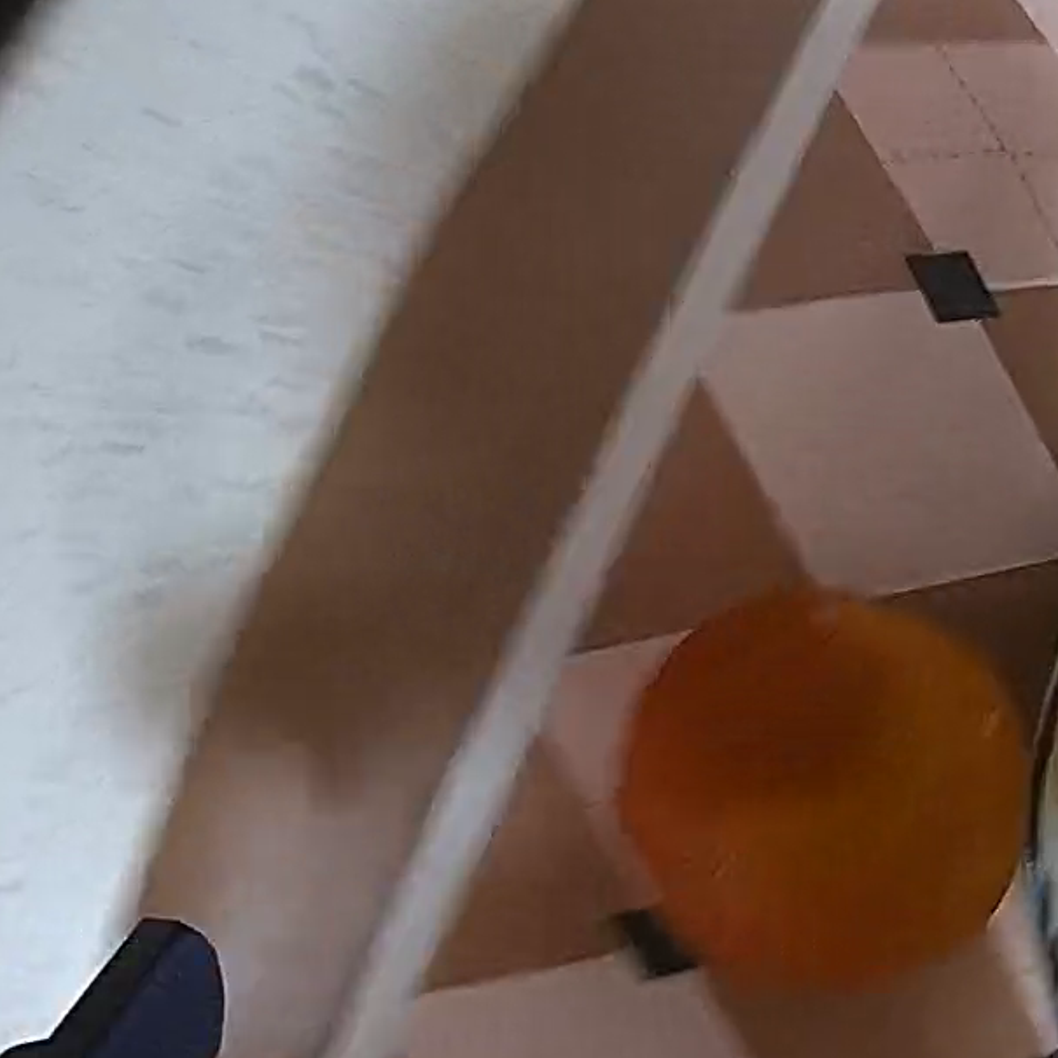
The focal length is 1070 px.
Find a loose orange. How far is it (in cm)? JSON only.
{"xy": [821, 787], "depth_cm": 11.9}
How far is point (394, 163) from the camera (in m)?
0.161
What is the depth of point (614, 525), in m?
0.166
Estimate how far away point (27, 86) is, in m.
0.150
